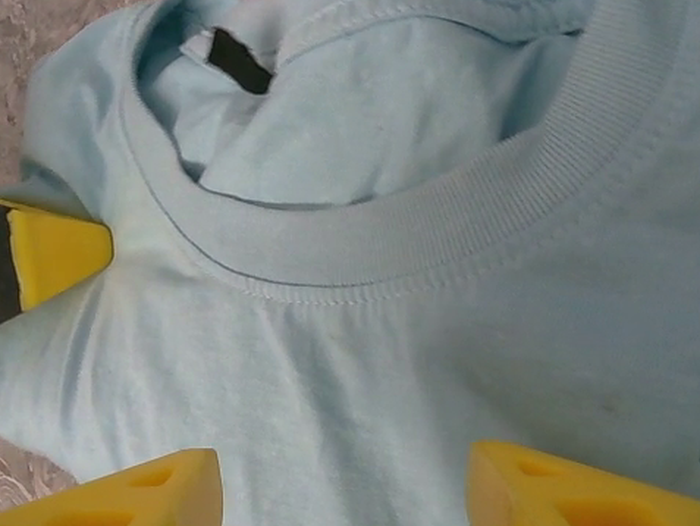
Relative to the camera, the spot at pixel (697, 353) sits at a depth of 0.110 metres.
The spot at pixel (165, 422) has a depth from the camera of 0.167 metres.
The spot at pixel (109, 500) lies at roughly 0.073 metres from the camera.
